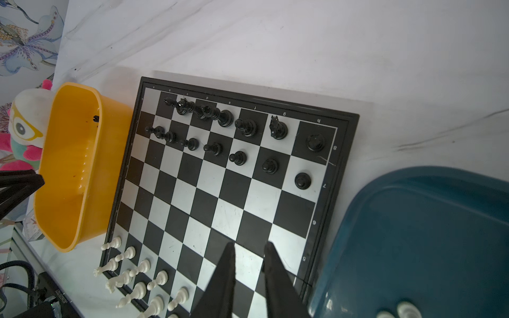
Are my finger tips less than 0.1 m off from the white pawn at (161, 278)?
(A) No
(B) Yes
(A)
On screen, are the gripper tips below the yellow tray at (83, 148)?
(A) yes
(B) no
(A)
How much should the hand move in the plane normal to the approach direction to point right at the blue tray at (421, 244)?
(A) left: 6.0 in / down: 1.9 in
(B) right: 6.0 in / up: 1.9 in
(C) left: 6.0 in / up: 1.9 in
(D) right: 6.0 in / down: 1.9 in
(D)
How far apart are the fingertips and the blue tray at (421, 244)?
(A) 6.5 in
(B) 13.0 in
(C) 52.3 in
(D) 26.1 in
(A)
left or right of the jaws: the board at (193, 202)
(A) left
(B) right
(A)
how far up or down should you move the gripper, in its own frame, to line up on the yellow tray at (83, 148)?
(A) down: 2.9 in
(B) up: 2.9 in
(A)
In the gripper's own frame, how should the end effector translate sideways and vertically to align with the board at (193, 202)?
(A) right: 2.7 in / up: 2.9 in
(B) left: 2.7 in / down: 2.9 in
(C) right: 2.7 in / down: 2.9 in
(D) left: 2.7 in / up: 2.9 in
(B)
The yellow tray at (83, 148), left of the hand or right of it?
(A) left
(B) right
(A)
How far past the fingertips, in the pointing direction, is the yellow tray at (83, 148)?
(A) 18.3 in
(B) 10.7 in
(B)
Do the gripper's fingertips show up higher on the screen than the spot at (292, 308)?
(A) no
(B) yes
(B)
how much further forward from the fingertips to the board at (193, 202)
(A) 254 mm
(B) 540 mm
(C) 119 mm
(C)
